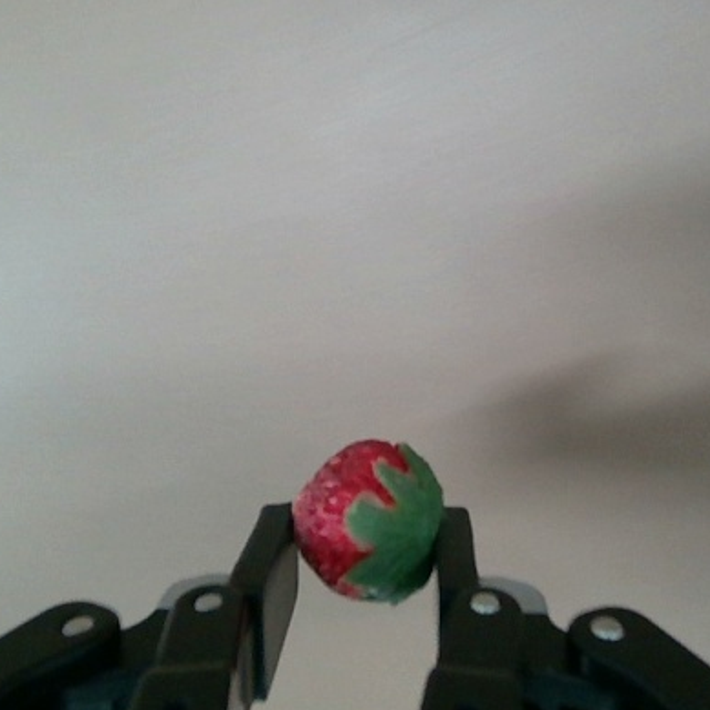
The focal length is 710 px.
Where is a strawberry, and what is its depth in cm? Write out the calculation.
Location: (367, 515)
Edge pixels: (354, 598), (378, 441)
Apparent size = √((378 - 354)² + (598 - 441)²) = 159 px
Physical size ≈ 3.2 cm
Depth = focal length × physical size / apparent size = 710 × 3.2 / 159 = 14.3 cm
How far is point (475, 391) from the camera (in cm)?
22.8
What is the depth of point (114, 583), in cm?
29.8
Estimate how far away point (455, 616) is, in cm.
11.4
